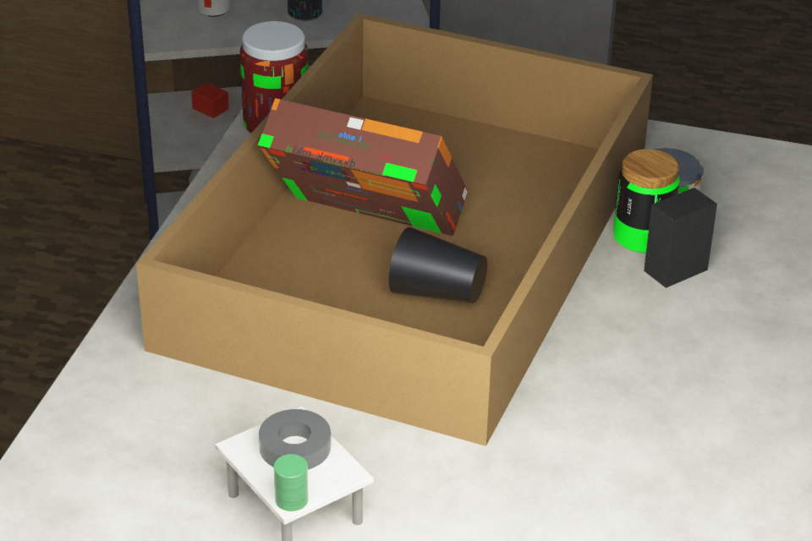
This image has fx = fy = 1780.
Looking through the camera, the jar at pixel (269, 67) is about 2.24 m away.
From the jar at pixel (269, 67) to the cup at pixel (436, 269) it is 0.41 m.
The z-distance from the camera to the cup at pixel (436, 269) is 1.99 m.
